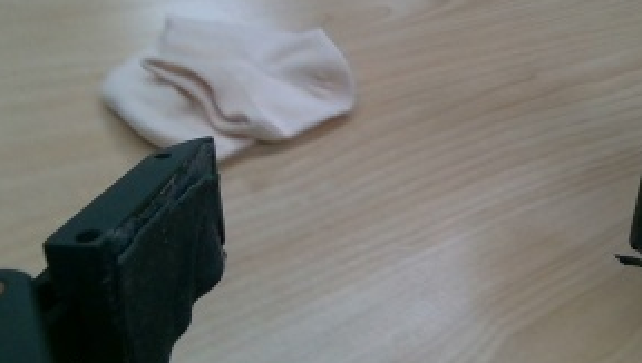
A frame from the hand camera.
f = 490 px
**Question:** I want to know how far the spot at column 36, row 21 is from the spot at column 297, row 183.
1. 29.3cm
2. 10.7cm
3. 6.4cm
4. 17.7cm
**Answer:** 4.

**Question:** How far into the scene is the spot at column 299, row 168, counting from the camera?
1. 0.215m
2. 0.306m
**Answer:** 1.

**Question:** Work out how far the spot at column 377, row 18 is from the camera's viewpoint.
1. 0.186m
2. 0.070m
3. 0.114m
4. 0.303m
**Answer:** 4.

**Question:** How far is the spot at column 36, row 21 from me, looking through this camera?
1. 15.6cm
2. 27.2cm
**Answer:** 2.

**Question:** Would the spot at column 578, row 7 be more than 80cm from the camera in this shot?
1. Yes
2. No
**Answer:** 2.

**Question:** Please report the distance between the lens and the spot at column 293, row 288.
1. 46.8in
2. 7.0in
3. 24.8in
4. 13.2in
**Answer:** 2.

